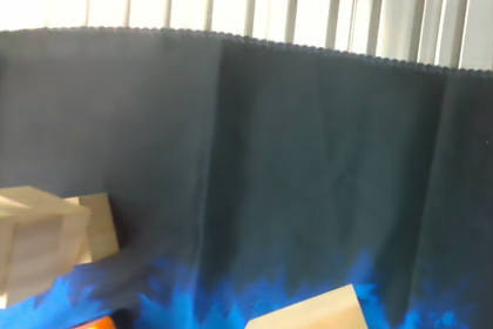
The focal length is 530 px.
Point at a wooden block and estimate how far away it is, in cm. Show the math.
Position in the image: (99, 247)
Opposite edges: (87, 195), (98, 258)
Apparent size = √((98 - 87)² + (258 - 195)²) = 64 px
Actual size ≈ 6.0 cm
Distance from the camera = focal length × actual size / apparent size = 530 × 6.0 / 64 = 49.7 cm
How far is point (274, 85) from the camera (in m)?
0.512
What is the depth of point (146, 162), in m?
0.523
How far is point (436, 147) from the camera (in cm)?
51.3
